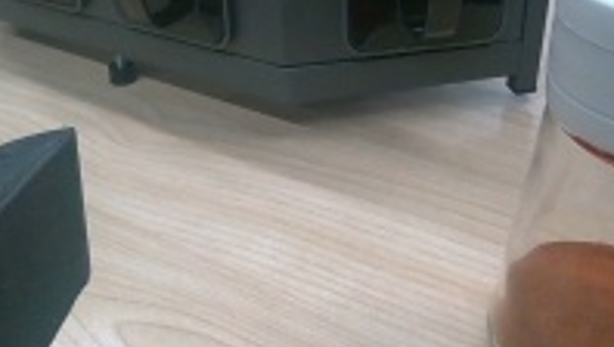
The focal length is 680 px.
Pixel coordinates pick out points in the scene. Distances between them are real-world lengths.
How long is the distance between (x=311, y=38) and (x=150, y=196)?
103 mm

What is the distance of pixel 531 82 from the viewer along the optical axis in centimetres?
35.3

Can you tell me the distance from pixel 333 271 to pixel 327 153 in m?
0.079

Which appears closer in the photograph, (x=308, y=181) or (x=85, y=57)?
(x=308, y=181)

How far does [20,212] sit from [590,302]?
147 millimetres

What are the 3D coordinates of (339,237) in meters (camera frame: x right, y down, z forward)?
(0.014, 0.026, 0.283)

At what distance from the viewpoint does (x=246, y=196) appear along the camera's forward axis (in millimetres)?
309

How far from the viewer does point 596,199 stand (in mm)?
164

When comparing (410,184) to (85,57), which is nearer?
(410,184)

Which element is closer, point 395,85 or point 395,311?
point 395,311

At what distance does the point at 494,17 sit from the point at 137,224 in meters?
0.192

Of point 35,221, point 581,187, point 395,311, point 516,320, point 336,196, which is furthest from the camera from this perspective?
point 336,196

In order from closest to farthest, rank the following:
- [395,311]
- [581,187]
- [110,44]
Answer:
[581,187]
[395,311]
[110,44]

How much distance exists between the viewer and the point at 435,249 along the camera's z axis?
273mm

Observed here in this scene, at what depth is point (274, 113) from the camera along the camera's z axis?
36.8cm

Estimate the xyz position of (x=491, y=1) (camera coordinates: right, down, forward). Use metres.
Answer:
(0.088, -0.082, 0.316)

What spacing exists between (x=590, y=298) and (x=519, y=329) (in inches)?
1.27

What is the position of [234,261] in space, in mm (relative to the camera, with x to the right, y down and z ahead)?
(-29, 35, 274)

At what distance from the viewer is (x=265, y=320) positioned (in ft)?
0.809

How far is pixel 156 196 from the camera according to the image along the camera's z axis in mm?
308

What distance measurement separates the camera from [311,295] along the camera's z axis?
258mm

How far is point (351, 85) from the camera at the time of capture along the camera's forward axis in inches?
13.07

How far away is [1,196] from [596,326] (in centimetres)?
15.5
